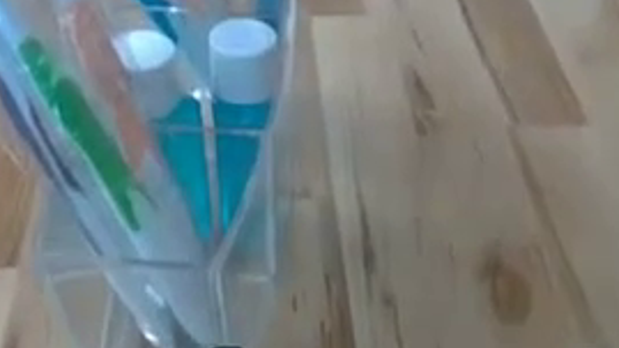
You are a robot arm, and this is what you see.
3D distance between the surface at (419, 319) and the surface at (539, 134) = 5.2 inches
viewer distance to the surface at (539, 134) = 14.6 inches
3D dist the surface at (452, 291) to the surface at (245, 24) = 5.2 inches
the surface at (452, 291) z distance from camera = 11.7 inches
sensor-to-surface at (410, 81) distance = 15.8 inches
depth of the surface at (419, 319) = 11.4 inches
the surface at (410, 81)–the surface at (279, 187) distance = 4.1 inches
